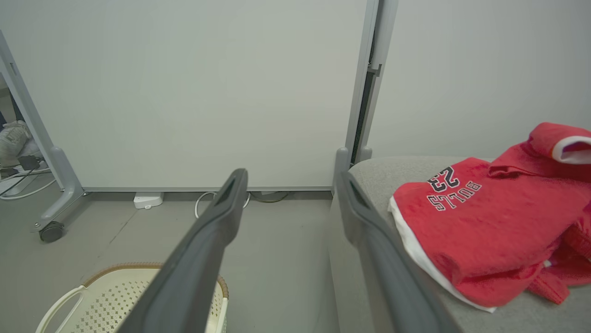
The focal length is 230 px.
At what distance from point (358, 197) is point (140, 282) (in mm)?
572

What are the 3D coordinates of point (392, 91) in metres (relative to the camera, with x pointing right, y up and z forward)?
(0.291, 0.216, 0.664)

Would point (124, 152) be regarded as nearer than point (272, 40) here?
No

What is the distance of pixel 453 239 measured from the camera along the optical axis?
22.2 cm

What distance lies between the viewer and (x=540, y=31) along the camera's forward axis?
571mm

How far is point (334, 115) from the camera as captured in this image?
0.691 meters

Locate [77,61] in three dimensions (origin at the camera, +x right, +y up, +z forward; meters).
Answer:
(-0.581, 0.277, 0.575)

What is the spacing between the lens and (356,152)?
2.548ft

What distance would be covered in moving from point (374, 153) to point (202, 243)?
771 millimetres

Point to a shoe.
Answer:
(13, 140)

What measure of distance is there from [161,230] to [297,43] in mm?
707

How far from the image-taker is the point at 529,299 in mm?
203

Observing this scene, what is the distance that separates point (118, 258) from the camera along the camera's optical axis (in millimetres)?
635

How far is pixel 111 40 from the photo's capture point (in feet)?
1.829

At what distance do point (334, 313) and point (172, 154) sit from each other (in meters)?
0.659

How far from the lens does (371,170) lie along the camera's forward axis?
0.449 metres

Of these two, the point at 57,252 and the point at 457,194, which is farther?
the point at 57,252

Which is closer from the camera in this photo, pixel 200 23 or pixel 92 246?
pixel 200 23
